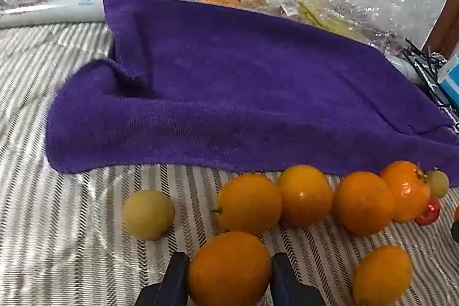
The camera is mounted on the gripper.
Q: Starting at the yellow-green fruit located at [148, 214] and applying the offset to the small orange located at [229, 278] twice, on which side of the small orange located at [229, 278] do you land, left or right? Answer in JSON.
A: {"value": "right"}
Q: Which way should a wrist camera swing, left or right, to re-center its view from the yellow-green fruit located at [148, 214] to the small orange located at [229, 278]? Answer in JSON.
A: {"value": "right"}
